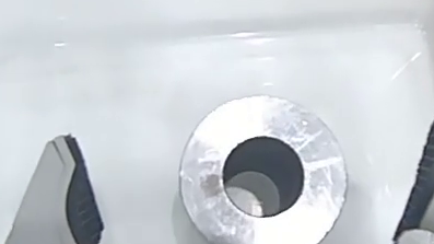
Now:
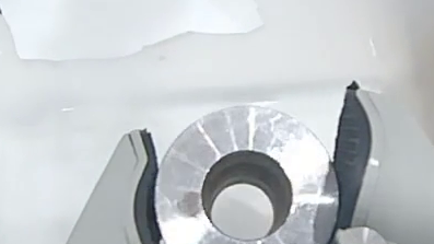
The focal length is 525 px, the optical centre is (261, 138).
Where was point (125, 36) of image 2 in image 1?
out of view
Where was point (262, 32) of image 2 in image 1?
out of view
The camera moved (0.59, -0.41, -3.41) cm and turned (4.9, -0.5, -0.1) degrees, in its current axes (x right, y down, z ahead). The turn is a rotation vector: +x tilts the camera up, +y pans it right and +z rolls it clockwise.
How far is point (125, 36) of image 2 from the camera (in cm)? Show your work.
In image 1: out of view, so can't triangulate
Depth ≈ 17.0 cm
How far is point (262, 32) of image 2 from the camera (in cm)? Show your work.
In image 1: out of view, so can't triangulate
Depth ≈ 17.6 cm
